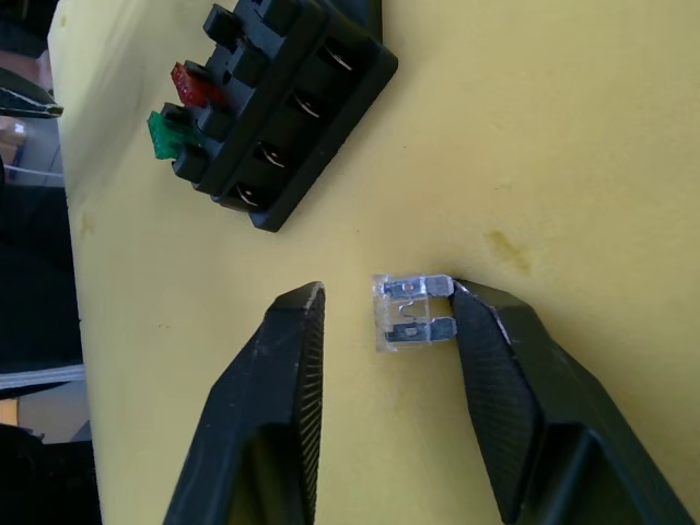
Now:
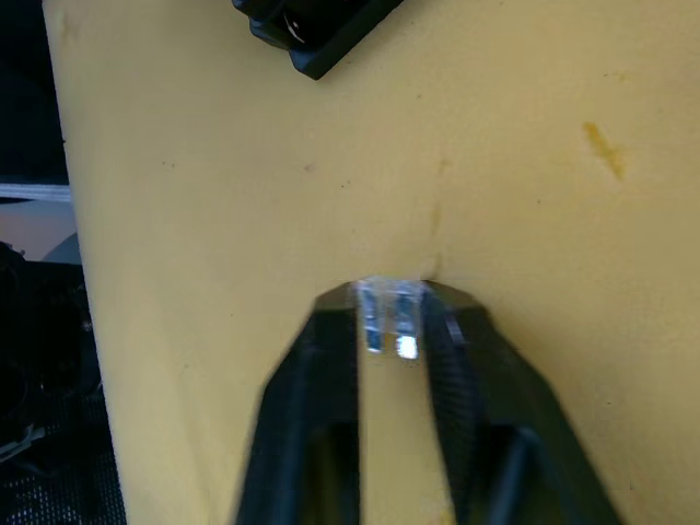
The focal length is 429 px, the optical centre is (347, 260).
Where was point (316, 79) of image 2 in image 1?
[275, 231]
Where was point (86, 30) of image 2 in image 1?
[99, 223]
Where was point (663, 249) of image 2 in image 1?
[586, 331]
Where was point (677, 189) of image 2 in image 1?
[580, 273]
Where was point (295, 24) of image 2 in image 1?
[248, 192]
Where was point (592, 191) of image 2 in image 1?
[511, 288]
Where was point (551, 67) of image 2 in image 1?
[453, 189]
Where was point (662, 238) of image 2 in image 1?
[582, 320]
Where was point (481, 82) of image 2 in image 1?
[402, 211]
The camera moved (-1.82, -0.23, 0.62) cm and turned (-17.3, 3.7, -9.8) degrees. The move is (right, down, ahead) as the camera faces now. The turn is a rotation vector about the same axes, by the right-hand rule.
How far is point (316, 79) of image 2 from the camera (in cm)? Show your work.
Same point in image 1: (275, 231)
Lens distortion: small
With the camera's turn undone = (275, 231) rotated by (17.3, -3.7, 9.8) degrees = (258, 77)
Parallax in x = 258 - 316 = -58 px
Pixels from centre = 258 - 347 = -89 px
Depth = (focal length * move right - pixels from centre * move ahead) / parallax = (429 * (-1.82) - (-89) * 0.62) / (-58) = (-780.78 - (-55.18)) / (-58) = -725.6 / (-58) = 12.5 cm
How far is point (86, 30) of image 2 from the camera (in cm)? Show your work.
Same point in image 1: (99, 223)
Lens distortion: small
With the camera's turn undone = (99, 223) rotated by (17.3, -3.7, 9.8) degrees = (58, 28)
Parallax in x = 58 - 86 = -28 px
Pixels from centre = 58 - 347 = -289 px
Depth = (focal length * move right - pixels from centre * move ahead) / parallax = (429 * (-1.82) - (-289) * 0.62) / (-28) = (-780.78 - (-179.18)) / (-28) = -601.6 / (-28) = 21.5 cm
